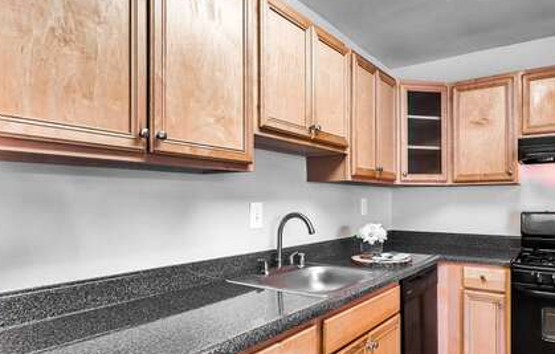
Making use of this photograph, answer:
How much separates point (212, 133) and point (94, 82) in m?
0.39

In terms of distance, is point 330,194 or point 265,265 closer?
point 265,265

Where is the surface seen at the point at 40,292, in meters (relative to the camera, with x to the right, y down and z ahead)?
(-0.72, 0.36, 1.27)

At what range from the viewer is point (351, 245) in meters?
2.79

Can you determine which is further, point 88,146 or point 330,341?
point 330,341

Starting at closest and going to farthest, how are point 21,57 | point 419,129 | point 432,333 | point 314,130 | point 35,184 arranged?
point 21,57, point 35,184, point 314,130, point 432,333, point 419,129

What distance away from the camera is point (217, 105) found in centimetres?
143

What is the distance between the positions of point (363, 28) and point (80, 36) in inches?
82.9

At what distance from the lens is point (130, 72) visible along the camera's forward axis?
120 centimetres

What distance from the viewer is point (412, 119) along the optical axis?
2837mm

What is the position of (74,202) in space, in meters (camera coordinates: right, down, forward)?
(-0.66, 0.09, 1.37)

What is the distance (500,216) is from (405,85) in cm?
124

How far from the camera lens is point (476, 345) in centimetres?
228

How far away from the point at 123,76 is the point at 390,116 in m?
1.95

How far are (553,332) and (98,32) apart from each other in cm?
258

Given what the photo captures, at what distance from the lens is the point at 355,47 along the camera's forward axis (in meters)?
3.07

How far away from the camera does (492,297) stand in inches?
87.8

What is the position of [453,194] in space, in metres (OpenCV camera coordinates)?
(1.46, 0.14, 3.00)

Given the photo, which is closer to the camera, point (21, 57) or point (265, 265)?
point (21, 57)

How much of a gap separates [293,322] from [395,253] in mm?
1517

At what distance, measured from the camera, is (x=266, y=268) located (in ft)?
6.30

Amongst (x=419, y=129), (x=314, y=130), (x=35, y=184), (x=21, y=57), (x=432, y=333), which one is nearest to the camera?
(x=21, y=57)

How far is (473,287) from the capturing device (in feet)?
7.54
